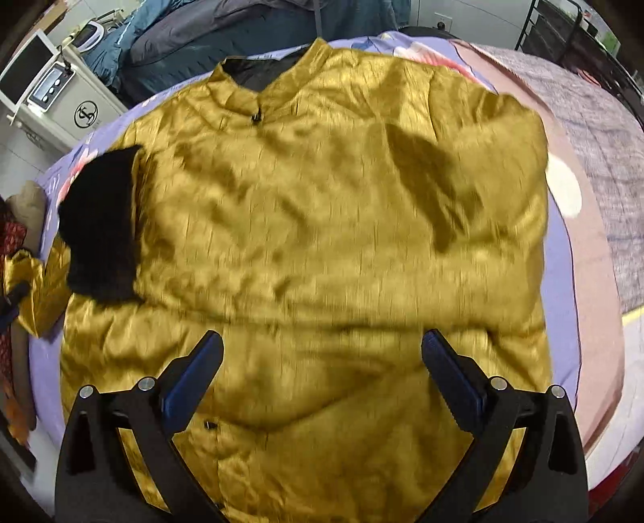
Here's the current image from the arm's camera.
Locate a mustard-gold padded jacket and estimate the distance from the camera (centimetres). [322, 225], 17.2 centimeters
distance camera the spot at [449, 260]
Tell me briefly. Roughly 14.9 centimeters.
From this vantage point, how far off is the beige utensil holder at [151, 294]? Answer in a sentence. I'd need a view that shows the beige utensil holder, and this one doesn't.
